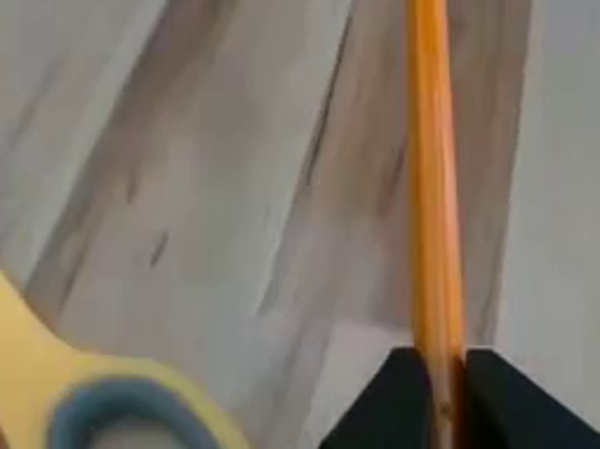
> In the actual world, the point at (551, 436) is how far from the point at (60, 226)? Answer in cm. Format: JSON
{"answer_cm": 10.8}
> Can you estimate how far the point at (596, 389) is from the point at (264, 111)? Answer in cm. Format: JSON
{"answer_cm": 8.9}
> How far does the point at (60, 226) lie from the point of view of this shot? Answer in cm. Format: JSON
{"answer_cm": 15.2}
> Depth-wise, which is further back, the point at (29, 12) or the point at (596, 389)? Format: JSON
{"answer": "point at (29, 12)"}
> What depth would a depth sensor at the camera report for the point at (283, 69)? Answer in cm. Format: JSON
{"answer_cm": 17.4}
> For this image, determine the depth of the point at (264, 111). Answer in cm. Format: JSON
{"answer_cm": 16.8}
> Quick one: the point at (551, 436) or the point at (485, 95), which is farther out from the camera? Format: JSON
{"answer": "point at (485, 95)"}
